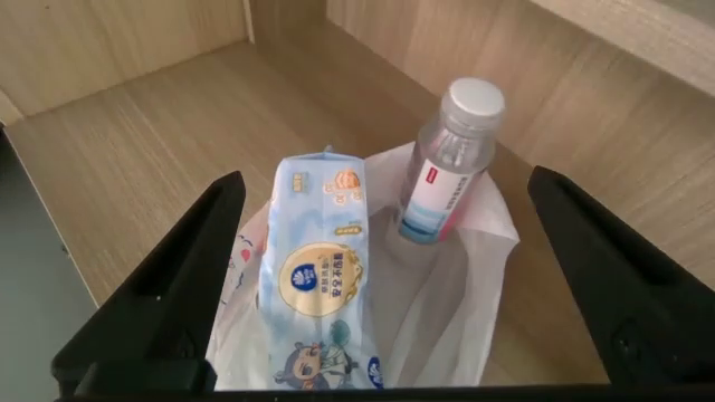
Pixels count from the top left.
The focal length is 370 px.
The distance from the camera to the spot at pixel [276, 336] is 9.0 in.
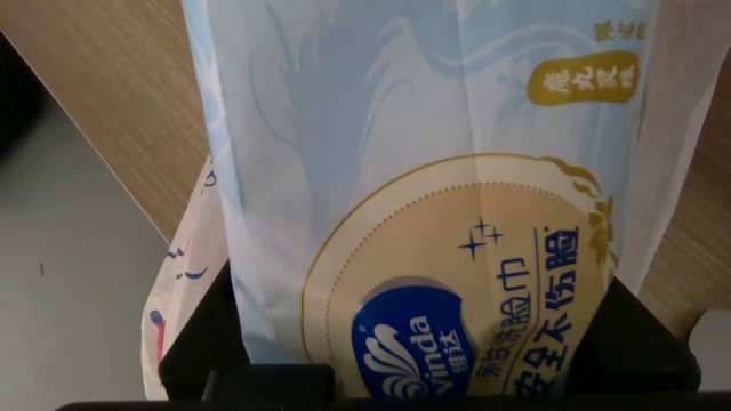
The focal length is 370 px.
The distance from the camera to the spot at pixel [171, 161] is 11.1 in.
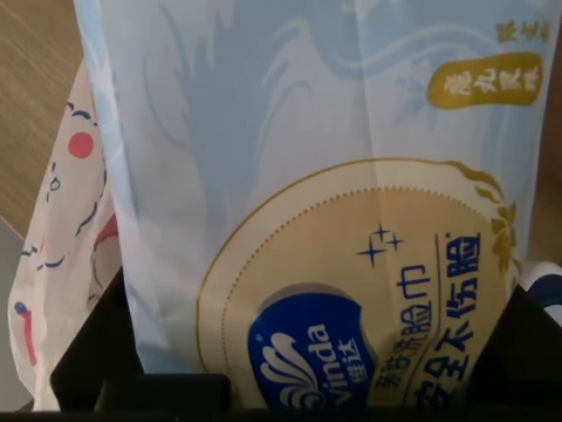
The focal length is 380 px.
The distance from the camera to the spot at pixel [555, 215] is 11.3 in.
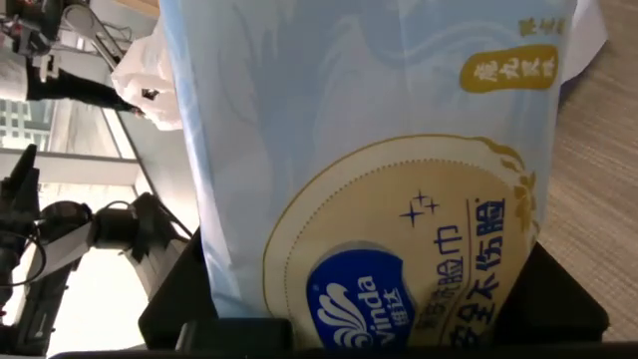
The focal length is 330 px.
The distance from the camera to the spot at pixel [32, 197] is 21.3 in.
